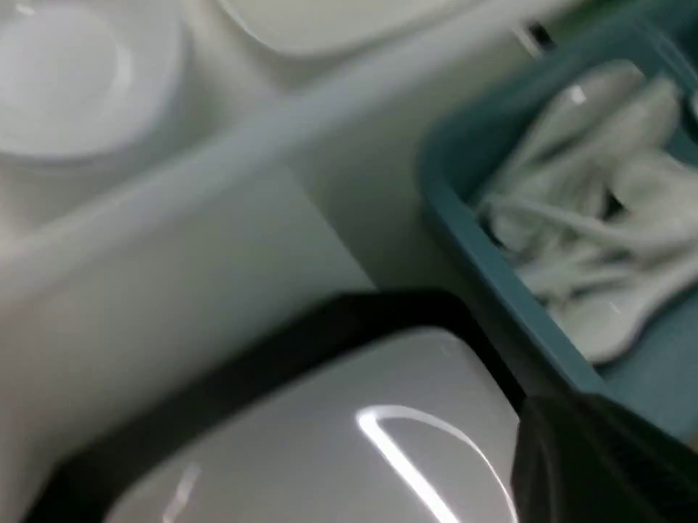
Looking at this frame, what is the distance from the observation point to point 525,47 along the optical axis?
17.72 inches

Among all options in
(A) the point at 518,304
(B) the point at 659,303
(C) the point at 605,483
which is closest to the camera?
(C) the point at 605,483

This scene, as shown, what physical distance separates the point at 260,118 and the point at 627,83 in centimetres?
23.8

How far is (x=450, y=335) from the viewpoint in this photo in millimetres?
401

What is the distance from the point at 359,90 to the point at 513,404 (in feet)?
0.703

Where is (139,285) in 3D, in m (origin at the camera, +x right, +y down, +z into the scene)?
(-0.115, 0.013, 0.360)

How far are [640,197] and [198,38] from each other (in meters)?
0.294

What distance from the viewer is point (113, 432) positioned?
344mm

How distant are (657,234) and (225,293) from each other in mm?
265

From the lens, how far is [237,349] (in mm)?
369

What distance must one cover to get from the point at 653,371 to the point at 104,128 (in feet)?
1.122

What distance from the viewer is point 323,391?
1.234 feet

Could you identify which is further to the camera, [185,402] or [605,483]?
[185,402]

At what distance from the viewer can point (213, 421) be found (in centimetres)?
35.5

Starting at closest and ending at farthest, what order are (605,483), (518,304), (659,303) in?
(605,483), (518,304), (659,303)

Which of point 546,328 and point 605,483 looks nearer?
point 605,483

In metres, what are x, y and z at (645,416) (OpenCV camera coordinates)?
(0.163, 0.086, 0.369)

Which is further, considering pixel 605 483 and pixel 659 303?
pixel 659 303

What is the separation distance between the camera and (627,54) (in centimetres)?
42.1

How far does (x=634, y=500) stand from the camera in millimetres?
85

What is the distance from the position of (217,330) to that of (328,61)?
0.170 metres

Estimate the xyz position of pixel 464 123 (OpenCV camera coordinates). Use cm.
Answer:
(6.0, -7.1, 34.6)

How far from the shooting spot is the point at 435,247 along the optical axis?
0.408m
